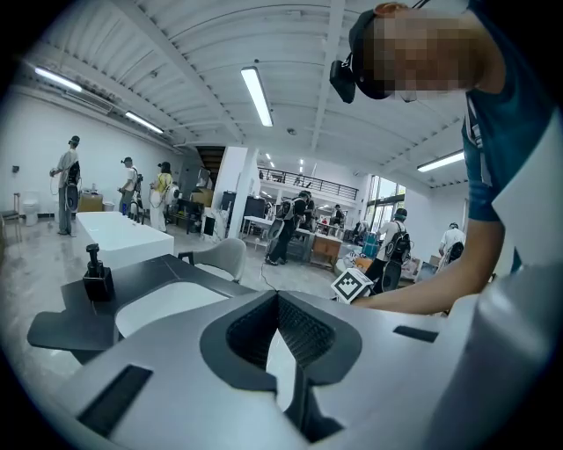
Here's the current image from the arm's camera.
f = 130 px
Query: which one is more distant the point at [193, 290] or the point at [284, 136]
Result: Probably the point at [284, 136].
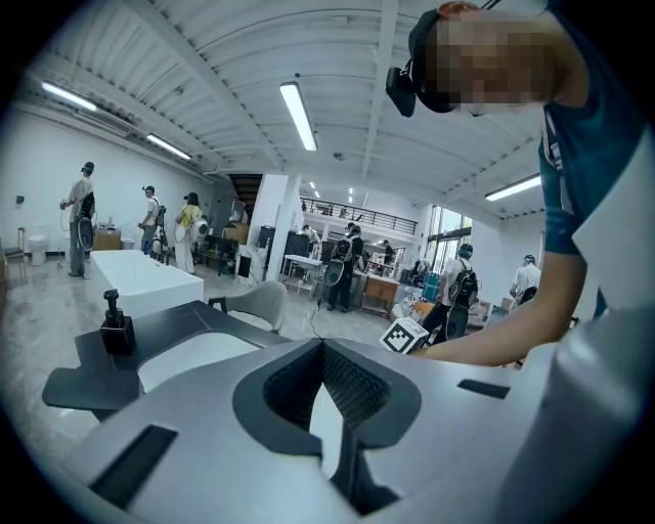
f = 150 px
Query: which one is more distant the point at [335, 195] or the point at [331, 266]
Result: Probably the point at [335, 195].
